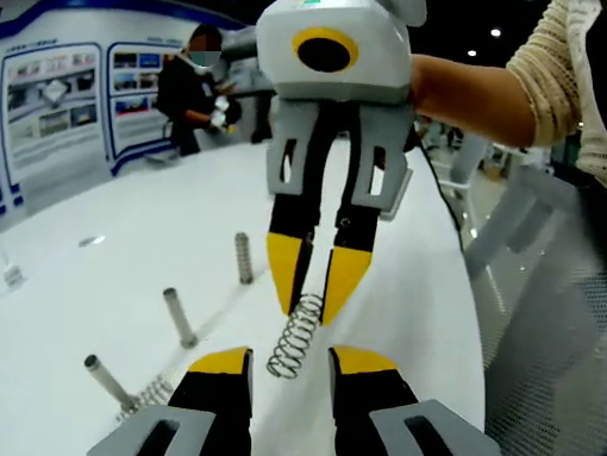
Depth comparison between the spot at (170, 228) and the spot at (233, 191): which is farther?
The spot at (233, 191).
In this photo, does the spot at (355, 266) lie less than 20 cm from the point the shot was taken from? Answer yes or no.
Yes.
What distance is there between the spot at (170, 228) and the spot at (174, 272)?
14 cm.
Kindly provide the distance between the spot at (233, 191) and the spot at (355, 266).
51 cm.
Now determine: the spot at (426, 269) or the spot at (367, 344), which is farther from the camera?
The spot at (426, 269).
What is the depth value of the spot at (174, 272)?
28 cm.
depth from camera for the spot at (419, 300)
24 cm.
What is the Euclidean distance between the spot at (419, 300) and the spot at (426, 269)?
6 cm.
